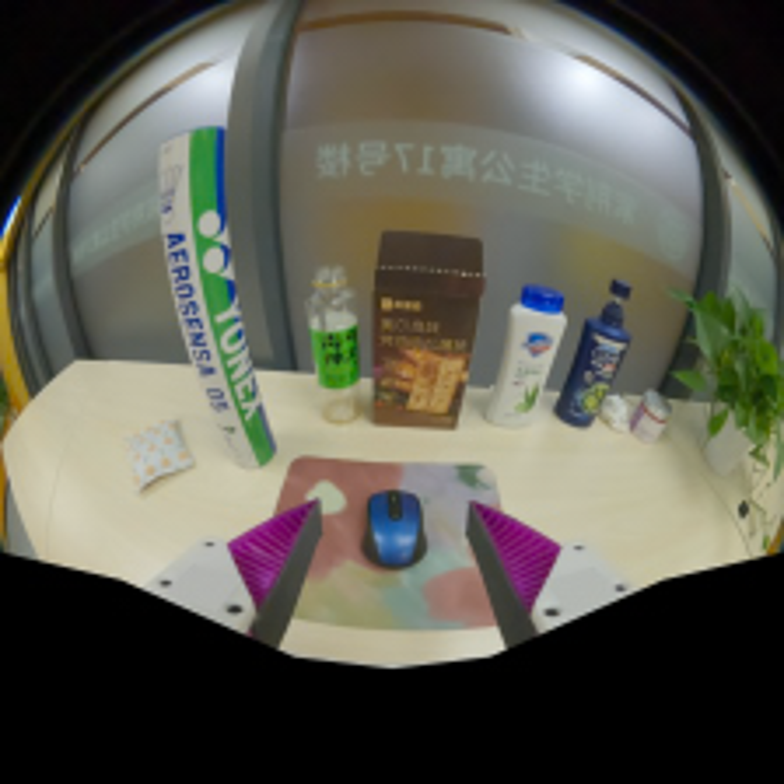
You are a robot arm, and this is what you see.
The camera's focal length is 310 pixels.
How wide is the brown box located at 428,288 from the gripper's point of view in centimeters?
11.0
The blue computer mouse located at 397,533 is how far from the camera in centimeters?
25.9
